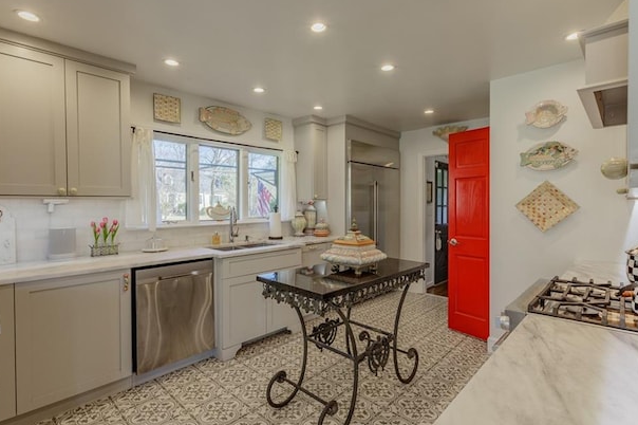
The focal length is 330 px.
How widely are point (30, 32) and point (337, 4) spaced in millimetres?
2080

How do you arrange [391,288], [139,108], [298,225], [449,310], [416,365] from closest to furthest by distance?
[391,288] → [416,365] → [139,108] → [449,310] → [298,225]

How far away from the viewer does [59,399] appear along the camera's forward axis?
2.12 meters

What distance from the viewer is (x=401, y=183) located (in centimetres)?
530

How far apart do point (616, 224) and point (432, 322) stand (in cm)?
197

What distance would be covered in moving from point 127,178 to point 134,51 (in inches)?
39.1

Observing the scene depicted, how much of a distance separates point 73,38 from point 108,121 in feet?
1.94

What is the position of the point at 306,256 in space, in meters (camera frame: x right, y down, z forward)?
(-0.14, 0.51, 3.85)

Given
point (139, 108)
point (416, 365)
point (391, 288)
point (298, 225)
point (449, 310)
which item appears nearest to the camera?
point (391, 288)

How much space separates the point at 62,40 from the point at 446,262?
19.2ft

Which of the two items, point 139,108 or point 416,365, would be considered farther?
point 139,108

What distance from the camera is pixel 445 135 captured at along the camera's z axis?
4654 millimetres

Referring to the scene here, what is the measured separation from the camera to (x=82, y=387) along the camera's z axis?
222cm

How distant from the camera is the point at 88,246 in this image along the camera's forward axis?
279cm

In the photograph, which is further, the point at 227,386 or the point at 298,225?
the point at 298,225

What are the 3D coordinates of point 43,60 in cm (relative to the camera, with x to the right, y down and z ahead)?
(-195, -108, 231)

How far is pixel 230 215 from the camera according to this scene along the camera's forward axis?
12.2 ft

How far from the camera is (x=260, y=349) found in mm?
3154

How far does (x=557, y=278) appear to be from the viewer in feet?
6.30

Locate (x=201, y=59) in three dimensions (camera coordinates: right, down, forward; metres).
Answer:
(-0.95, -1.23, 2.65)

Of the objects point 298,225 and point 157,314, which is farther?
point 298,225

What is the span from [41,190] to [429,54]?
3.05 meters

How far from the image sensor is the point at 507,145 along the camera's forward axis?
3082 millimetres
